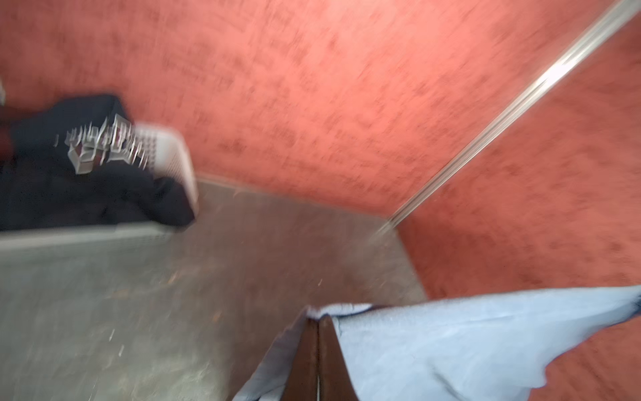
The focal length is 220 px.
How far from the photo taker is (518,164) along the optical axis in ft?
2.374

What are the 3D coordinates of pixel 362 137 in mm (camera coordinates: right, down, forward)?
(136, -177, 690)

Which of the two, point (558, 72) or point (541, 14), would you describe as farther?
point (558, 72)

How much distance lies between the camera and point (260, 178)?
28.48 inches

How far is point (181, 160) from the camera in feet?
1.710

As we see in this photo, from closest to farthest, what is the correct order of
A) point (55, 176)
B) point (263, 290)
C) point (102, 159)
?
point (55, 176), point (102, 159), point (263, 290)

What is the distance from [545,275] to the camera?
0.629 m

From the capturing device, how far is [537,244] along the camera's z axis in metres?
0.654

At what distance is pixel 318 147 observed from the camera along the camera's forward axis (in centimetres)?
68.2

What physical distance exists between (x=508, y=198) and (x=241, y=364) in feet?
2.863

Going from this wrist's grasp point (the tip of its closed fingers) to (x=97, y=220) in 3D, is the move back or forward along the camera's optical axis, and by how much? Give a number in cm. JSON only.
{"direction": "forward", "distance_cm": 25.2}

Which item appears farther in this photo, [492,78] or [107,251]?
[492,78]

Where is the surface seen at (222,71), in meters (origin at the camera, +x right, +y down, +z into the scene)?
(-0.206, -0.258, 0.485)

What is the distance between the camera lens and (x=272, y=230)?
65.6cm

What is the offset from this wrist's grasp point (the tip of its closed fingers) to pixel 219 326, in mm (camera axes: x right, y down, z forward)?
(-193, 184, 350)

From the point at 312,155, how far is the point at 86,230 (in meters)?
0.519

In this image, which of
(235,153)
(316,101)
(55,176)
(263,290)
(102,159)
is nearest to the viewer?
(55,176)

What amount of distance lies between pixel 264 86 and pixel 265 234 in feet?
1.164

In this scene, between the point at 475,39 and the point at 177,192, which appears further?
the point at 475,39

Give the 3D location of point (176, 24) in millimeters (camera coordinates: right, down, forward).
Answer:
(-262, -300, 415)

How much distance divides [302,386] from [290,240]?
24.15 inches

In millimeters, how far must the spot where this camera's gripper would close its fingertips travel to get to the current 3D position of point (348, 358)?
74

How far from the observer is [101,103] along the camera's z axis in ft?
1.420

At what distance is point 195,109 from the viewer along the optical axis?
530 millimetres

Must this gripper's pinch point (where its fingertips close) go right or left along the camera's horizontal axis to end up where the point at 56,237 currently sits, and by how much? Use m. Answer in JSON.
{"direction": "left", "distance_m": 0.368}

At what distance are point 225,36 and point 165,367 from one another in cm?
56.7

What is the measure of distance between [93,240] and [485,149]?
1124 millimetres
